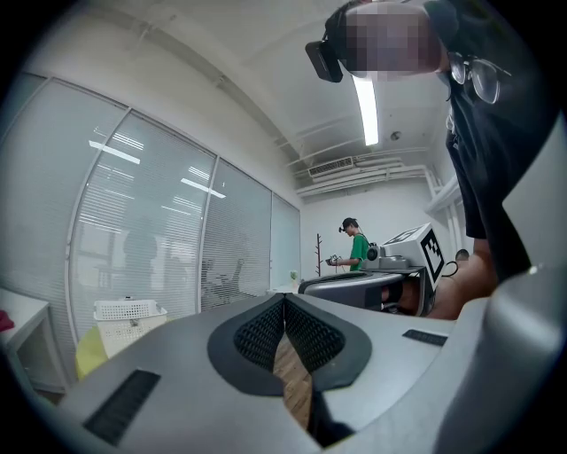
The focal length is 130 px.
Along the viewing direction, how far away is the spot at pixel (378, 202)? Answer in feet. The depth of the spot at pixel (378, 202) is 8.1 feet.
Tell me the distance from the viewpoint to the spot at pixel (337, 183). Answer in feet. The spot at pixel (337, 183) sits 8.5 feet from the camera.
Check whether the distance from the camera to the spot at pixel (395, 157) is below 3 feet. no
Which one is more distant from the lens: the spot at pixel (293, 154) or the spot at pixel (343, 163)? Between the spot at pixel (293, 154) and the spot at pixel (343, 163), the more distant from the lens is the spot at pixel (293, 154).
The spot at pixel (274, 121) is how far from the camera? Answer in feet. The spot at pixel (274, 121) has a depth from the camera of 6.2 feet.
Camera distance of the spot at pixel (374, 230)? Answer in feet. In camera coordinates, the spot at pixel (374, 230) has a depth of 7.9 feet.
